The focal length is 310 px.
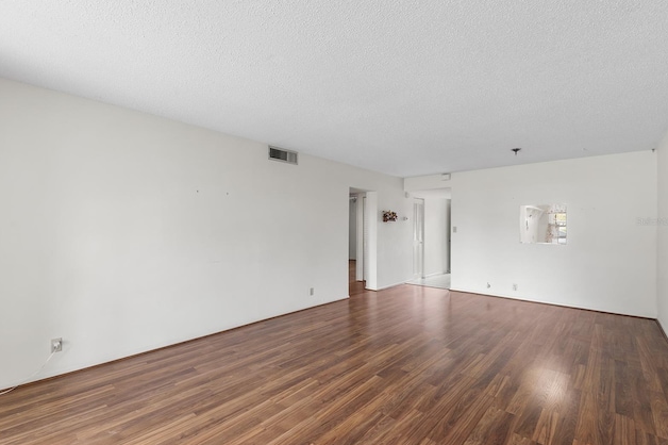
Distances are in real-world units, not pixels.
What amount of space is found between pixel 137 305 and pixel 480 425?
341 cm

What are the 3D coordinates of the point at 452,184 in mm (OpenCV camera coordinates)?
(2629, -839, 6837)

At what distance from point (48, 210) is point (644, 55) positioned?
16.2ft

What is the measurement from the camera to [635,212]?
4844mm

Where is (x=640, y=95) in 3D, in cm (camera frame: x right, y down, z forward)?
(279, -115, 280)

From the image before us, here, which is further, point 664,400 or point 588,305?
point 588,305

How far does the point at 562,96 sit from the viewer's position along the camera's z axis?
285 cm

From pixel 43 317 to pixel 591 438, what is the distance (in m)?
4.41

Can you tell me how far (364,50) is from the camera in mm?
2150

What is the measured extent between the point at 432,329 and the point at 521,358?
3.71ft

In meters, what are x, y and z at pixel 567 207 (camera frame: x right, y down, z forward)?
(4.12, -0.27, 5.44)

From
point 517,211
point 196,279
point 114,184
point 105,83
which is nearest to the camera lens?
point 105,83

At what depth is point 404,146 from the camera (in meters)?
4.67

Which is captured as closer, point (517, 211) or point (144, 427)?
point (144, 427)

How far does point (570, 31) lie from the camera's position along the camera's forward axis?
1903 mm

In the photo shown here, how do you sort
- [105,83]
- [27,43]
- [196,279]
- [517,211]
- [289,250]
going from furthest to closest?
1. [517,211]
2. [289,250]
3. [196,279]
4. [105,83]
5. [27,43]

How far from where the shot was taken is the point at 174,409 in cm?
235

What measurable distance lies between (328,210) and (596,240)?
455 centimetres

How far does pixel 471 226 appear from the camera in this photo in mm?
6555

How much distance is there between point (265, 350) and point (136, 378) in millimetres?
1222

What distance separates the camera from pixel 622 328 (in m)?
4.27

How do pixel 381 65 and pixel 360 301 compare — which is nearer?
pixel 381 65

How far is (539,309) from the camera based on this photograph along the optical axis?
528 cm
